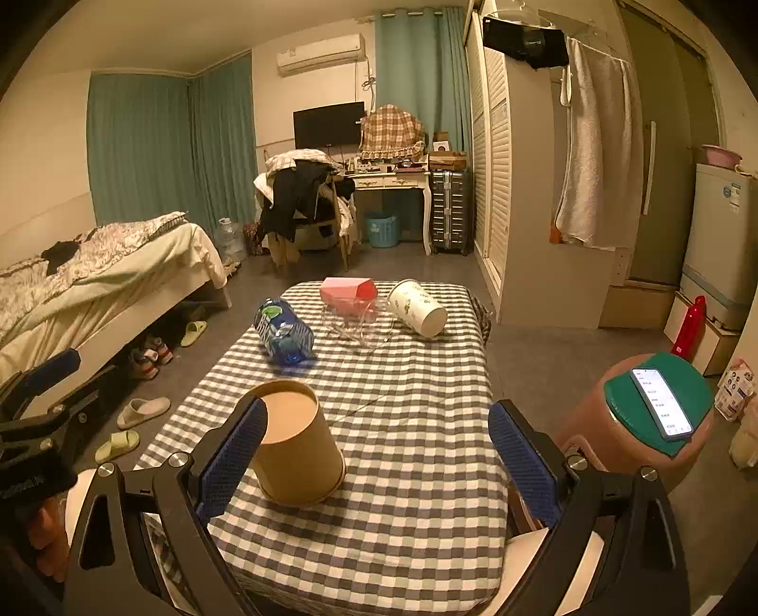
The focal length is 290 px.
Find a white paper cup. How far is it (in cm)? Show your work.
Pixel: (411, 304)
Edges: (394, 286), (441, 332)
Span in pixels = √((441 - 394)² + (332 - 286)²) = 66 px
True span ≈ 10.2 cm
Depth = focal length · true span / span in pixels = 290 · 10.2 / 66 = 44.8 cm
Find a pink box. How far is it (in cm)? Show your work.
Pixel: (348, 296)
Edges: (320, 296), (376, 296)
Span in pixels = 376 - 320 = 56 px
True span ≈ 10.5 cm
Depth = focal length · true span / span in pixels = 290 · 10.5 / 56 = 54.4 cm
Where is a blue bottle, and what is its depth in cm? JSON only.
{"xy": [288, 339], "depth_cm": 38.2}
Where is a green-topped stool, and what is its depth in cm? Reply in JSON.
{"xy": [609, 430], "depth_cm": 31.2}
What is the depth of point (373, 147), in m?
2.296
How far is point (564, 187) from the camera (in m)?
0.995
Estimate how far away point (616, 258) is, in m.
1.104
